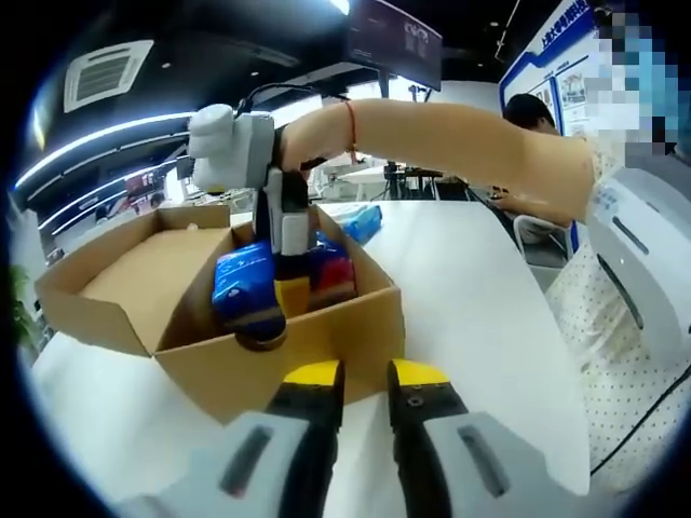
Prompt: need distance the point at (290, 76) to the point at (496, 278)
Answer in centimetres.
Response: 455 centimetres.

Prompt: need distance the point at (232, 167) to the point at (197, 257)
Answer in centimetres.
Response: 13 centimetres.

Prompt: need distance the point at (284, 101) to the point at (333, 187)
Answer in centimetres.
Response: 251 centimetres.

